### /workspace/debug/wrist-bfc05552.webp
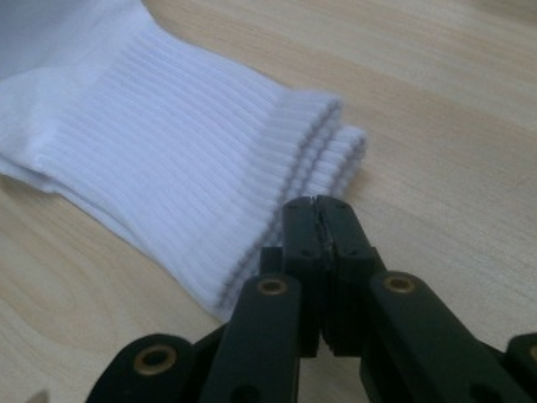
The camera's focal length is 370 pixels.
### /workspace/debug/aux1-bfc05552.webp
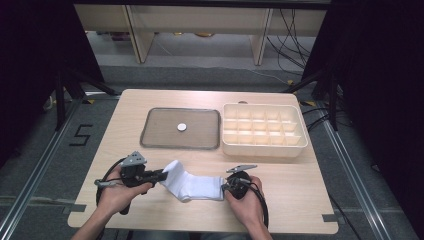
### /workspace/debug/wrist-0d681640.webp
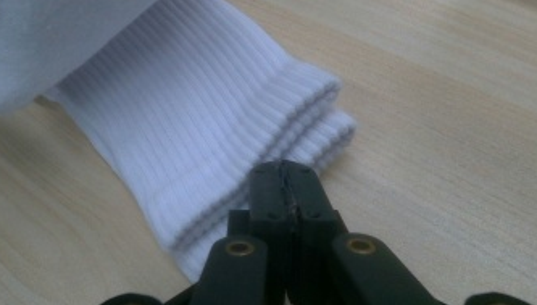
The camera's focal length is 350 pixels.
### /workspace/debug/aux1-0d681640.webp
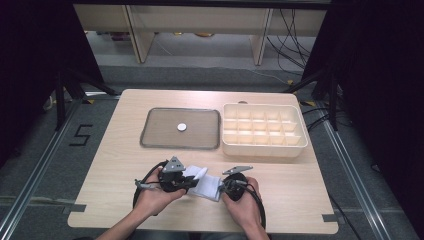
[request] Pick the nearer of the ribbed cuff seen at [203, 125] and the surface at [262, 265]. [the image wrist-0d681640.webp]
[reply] the surface at [262, 265]
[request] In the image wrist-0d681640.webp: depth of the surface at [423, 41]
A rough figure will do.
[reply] 5 inches
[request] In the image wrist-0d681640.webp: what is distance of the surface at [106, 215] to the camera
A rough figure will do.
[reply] 5 inches
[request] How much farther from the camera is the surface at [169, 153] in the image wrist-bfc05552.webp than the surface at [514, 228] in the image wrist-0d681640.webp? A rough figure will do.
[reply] 1 inch
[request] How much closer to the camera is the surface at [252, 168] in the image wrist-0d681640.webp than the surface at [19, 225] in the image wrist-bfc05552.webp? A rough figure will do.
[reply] 2 inches
